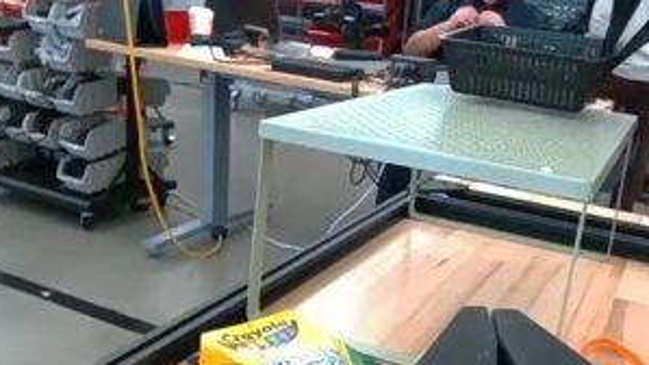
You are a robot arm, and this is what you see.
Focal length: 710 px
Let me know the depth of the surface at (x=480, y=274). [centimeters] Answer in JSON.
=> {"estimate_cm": 64.6}
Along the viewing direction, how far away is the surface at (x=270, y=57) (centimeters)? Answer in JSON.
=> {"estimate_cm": 252.5}
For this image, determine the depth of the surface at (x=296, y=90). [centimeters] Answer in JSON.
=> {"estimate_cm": 224.2}
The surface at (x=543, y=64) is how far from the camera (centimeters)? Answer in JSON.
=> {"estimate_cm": 60.6}
